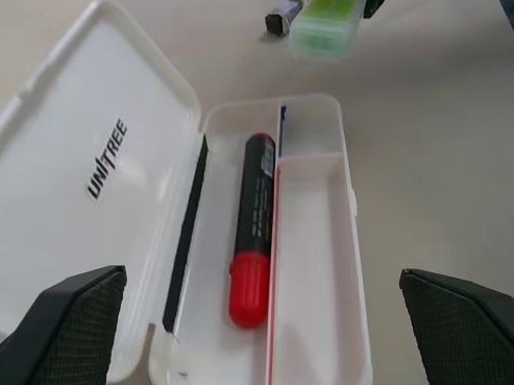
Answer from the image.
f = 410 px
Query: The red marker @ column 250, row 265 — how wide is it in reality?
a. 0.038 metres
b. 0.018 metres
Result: b
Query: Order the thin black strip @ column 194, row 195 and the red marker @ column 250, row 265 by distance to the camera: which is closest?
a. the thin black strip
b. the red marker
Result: b
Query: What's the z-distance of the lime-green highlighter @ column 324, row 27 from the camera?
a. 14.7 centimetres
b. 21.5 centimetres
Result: b
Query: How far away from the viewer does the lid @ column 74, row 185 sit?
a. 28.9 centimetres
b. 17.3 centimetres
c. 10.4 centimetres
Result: b
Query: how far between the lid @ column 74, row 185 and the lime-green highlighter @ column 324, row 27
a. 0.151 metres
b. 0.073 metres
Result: a
